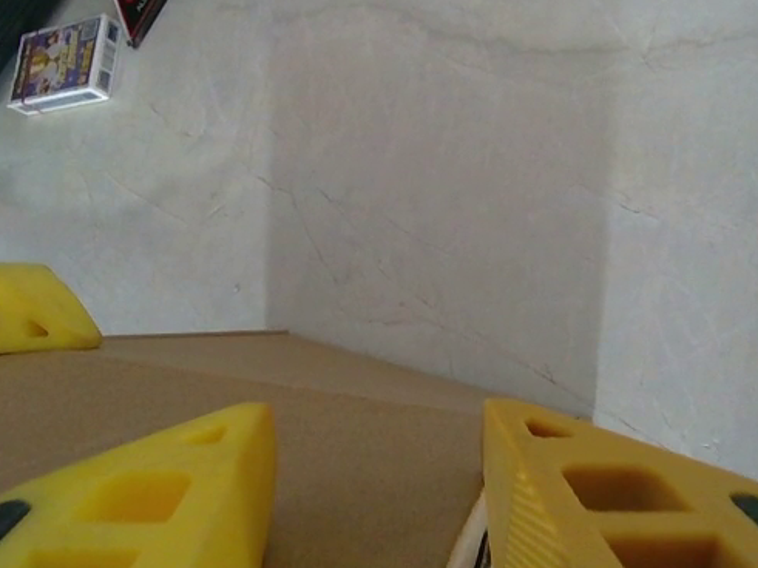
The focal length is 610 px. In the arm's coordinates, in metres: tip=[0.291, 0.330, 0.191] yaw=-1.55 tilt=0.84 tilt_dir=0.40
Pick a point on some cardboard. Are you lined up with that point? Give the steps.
Cardboard: at (379, 439)
Spot straight below the gripper: (430, 429)
Offset right in the picture ~ -0.010 m
Offset up in the picture ~ -0.002 m
Picture right, in the arm's axes = (cos(yaw), sin(yaw)) = (cos(-1.55), sin(-1.55)) = (0.021, -1.000)
Picture up, in the arm's axes = (-sin(yaw), cos(yaw)) = (1.000, 0.021)
Move = offset right * picture right + offset up * picture up = -0.010 * (0.021, -1.000) + (-0.002) * (1.000, 0.021) = (-0.002, 0.010) m
Goal = tip + move = (0.291, 0.330) + (-0.002, 0.010) = (0.289, 0.340) m
Distance to move = sqrt((-0.002)**2 + 0.010**2) = 0.010 m
Lined up (within 0.02 m)? 0.010 < 0.02, so yes
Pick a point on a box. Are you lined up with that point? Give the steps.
Box: at (67, 64)
Spot straight below the gripper: (430, 429)
Offset right in the picture ~ -0.305 m
Offset up in the picture ~ 0.235 m
Picture right, in the arm's axes = (cos(yaw), sin(yaw)) = (cos(-1.55), sin(-1.55)) = (0.021, -1.000)
Picture up, in the arm's axes = (-sin(yaw), cos(yaw)) = (1.000, 0.021)
Move = offset right * picture right + offset up * picture up = -0.305 * (0.021, -1.000) + 0.235 * (1.000, 0.021) = (0.229, 0.310) m
Goal = tip + move = (0.291, 0.330) + (0.229, 0.310) = (0.520, 0.640) m
Distance to move = sqrt(0.229**2 + 0.310**2) = 0.385 m
Lined up (within 0.02 m)? 0.385 >= 0.02, so no
